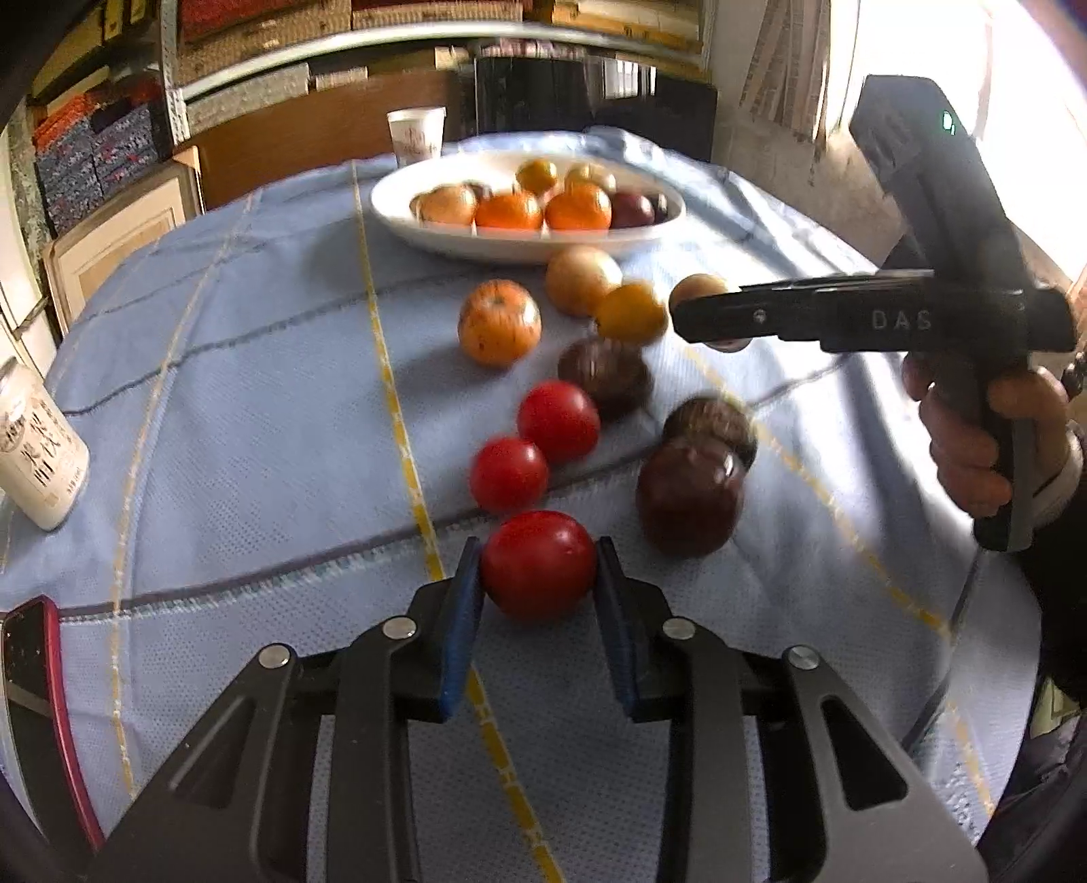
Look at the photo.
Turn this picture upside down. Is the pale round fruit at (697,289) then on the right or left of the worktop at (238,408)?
left

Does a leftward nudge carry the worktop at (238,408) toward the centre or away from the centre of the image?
away from the centre

